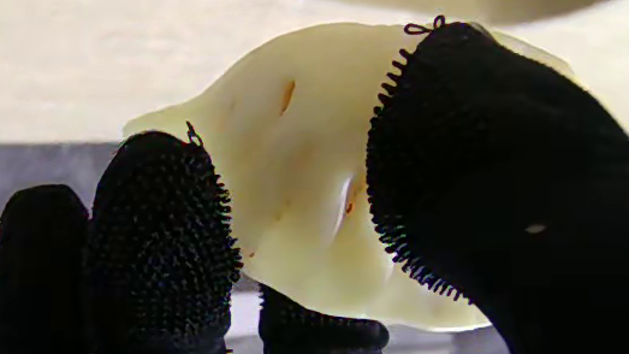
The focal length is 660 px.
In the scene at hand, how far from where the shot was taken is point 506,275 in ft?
0.241

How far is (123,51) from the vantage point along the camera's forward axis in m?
0.283

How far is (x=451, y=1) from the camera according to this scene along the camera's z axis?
0.706 ft

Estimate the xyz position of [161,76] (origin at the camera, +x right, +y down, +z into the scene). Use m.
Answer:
(-0.074, -0.048, 0.318)

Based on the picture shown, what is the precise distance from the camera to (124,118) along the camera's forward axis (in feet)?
1.180

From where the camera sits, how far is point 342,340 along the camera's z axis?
12.6cm

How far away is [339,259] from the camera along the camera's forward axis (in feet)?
0.364

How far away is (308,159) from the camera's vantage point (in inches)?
4.41

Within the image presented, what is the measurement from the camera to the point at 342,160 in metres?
0.111

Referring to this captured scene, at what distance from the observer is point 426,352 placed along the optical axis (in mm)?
455
